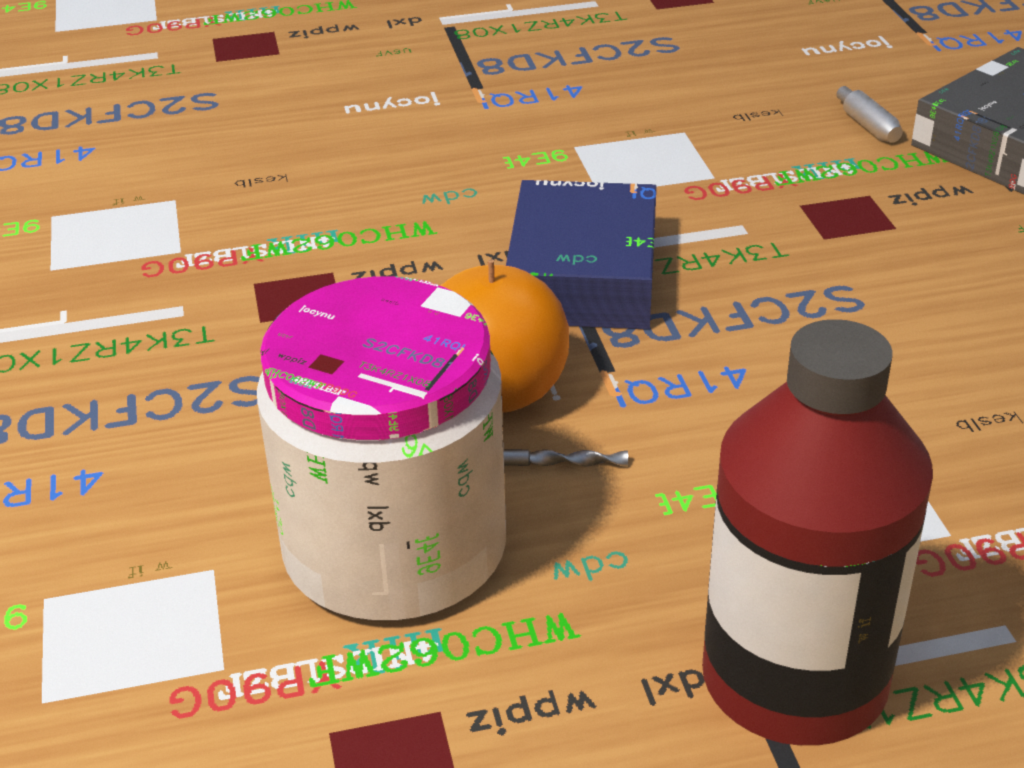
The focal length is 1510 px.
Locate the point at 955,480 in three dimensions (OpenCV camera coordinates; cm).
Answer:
(18.1, 3.9, 61.8)

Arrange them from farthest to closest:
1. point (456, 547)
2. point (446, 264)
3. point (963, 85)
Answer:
point (963, 85), point (446, 264), point (456, 547)

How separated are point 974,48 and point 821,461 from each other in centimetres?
56.0

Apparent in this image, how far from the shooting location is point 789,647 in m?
0.487

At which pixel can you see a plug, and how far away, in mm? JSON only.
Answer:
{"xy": [870, 114], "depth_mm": 838}

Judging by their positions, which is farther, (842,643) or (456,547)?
(456,547)

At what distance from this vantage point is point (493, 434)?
538mm

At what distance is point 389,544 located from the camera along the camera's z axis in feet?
1.746

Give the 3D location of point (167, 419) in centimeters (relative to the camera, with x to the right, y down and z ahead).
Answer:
(-15.0, 1.5, 66.0)

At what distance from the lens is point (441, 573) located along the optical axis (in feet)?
1.800

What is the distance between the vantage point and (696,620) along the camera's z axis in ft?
1.840

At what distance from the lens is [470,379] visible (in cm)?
51.5

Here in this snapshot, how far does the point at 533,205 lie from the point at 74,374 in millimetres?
231

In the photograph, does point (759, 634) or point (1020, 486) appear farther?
point (1020, 486)

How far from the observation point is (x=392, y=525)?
0.527 meters

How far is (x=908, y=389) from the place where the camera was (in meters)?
0.666

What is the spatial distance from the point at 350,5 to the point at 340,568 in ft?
1.813

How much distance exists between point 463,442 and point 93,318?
0.277 metres
